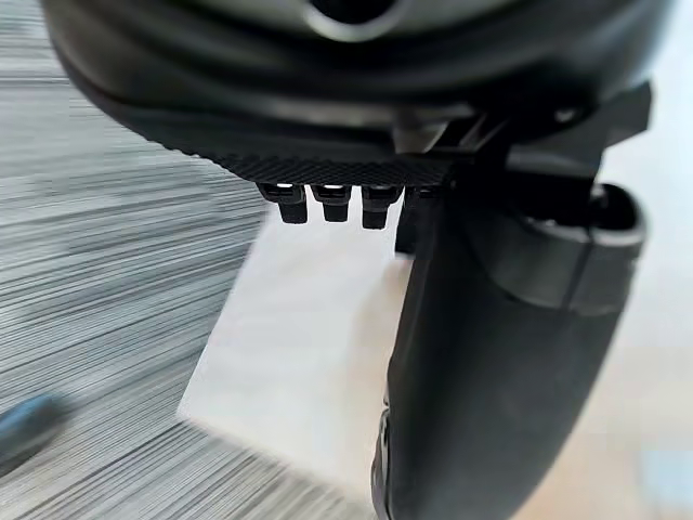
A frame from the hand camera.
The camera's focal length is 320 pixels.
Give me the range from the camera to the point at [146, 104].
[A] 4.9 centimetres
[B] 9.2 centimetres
A
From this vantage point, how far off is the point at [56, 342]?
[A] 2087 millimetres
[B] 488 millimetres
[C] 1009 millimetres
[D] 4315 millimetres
B
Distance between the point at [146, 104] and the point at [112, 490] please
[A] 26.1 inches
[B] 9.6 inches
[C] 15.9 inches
A
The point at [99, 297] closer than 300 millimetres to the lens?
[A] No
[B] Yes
A
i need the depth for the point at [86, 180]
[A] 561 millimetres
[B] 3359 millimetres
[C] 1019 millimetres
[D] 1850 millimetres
A
